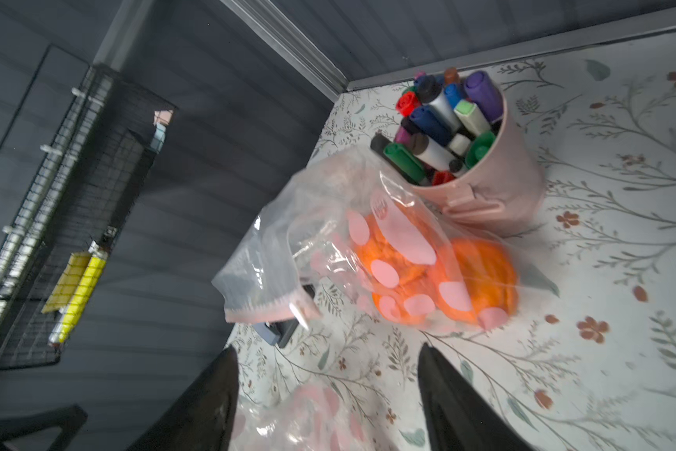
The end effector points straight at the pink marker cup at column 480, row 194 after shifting 106 millimeters right and 14 millimeters up.
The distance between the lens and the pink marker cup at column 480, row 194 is 191 millimeters.
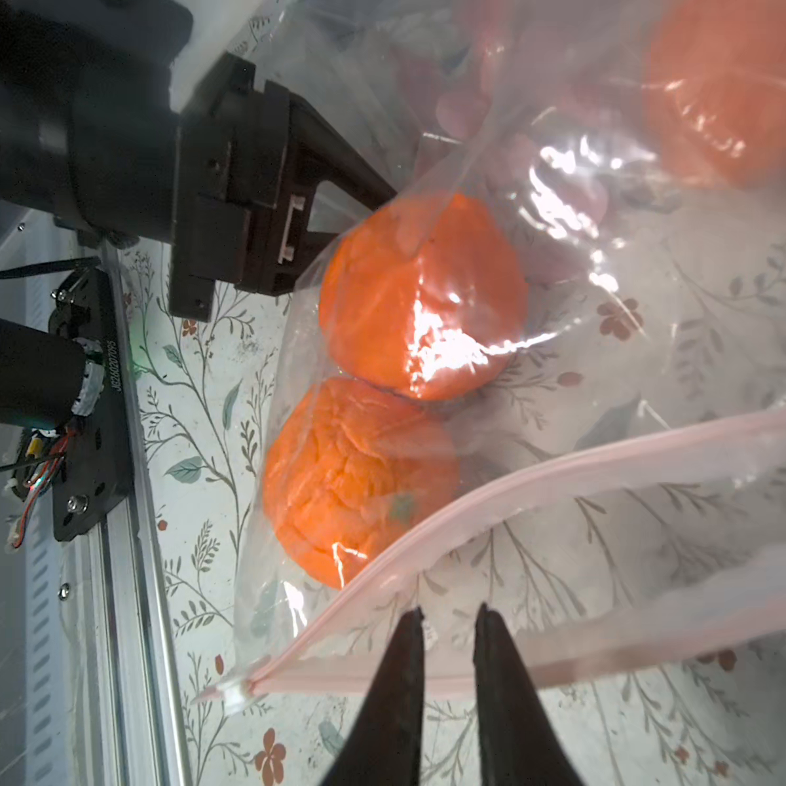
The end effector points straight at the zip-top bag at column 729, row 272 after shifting 96 millimeters right and 52 millimeters up.
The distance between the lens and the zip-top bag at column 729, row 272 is 156 millimeters.
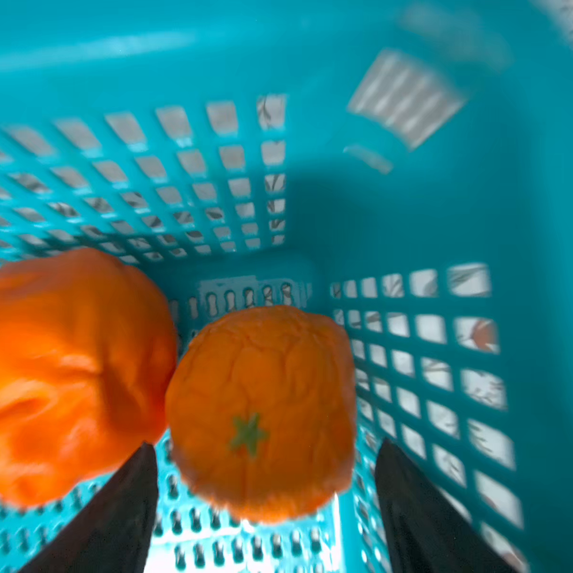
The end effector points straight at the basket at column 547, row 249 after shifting 44 millimeters right and 69 millimeters up.
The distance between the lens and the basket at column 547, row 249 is 51 millimeters.
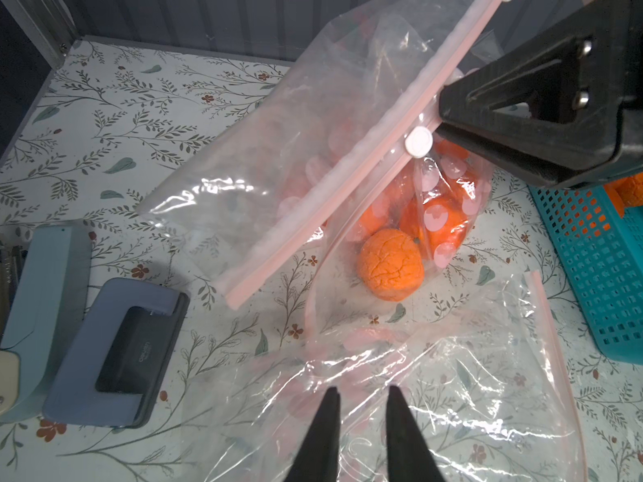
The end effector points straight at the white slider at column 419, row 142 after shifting 30 millimeters right and 68 millimeters up.
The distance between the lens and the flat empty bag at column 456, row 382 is 284 millimeters.
